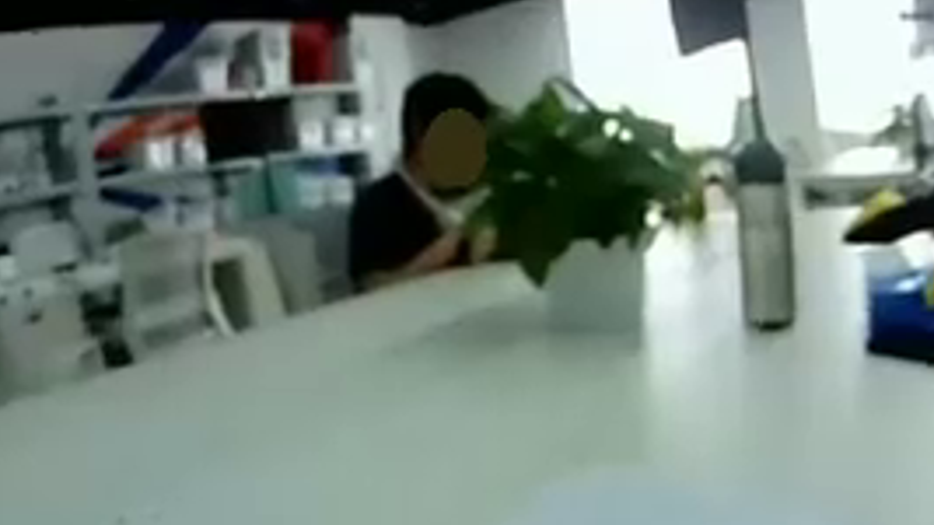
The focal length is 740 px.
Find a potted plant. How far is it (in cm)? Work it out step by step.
Position in the image: (582, 180)
Edge pixels: (535, 282), (633, 112)
Size in pixels = sqrt((633 - 535)**2 + (282 - 112)**2) = 196 px
True size ~ 26.0 cm
Distance = focal length * true size / size in pixels = 740 * 26.0 / 196 = 98.2 cm
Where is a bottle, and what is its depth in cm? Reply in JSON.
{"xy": [760, 173], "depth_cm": 85.1}
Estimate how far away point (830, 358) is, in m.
0.736
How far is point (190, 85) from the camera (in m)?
5.538
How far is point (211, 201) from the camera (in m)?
5.395
